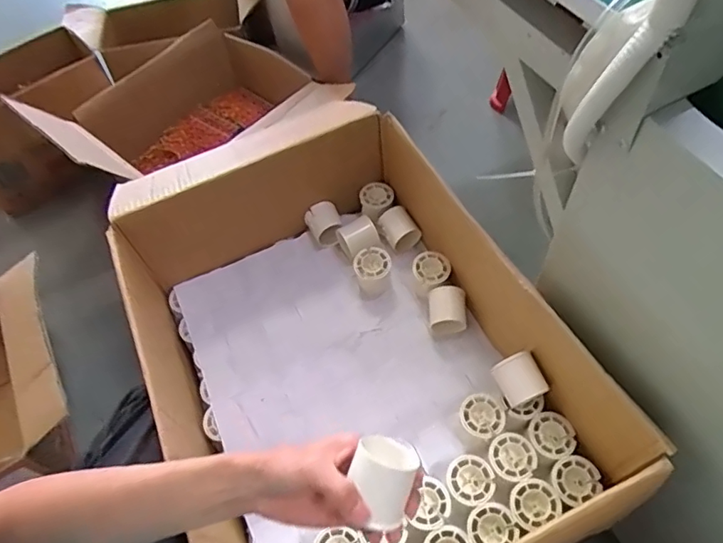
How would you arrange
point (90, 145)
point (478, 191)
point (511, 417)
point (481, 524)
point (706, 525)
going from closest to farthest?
point (481, 524) → point (511, 417) → point (706, 525) → point (90, 145) → point (478, 191)

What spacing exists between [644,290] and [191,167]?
74.5 cm

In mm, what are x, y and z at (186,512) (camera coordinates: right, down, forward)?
(-147, 202, 446)

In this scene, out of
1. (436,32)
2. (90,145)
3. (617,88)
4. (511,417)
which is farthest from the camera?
(436,32)

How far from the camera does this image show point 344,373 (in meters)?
0.731

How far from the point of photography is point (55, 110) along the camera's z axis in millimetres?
1321

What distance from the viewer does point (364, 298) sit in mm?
822

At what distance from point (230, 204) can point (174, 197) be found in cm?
8.6

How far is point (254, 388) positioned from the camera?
738 mm

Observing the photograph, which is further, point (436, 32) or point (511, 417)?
point (436, 32)

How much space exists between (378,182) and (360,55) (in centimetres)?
82.7

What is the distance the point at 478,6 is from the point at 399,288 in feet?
3.428

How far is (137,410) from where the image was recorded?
73.5 cm

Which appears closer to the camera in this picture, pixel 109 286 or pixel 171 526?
pixel 171 526

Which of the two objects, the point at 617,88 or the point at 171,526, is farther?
the point at 171,526

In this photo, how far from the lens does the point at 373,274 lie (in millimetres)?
778

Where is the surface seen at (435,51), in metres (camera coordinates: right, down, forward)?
(0.226, -0.667, 1.596)

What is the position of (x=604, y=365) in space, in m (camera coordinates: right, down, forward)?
(0.379, 0.146, 0.813)

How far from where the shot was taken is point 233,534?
23.56 inches

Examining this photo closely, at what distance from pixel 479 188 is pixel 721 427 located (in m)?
0.788

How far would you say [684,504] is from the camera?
74.3cm

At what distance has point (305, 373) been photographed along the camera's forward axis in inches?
29.00

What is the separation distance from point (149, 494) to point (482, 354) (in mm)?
488
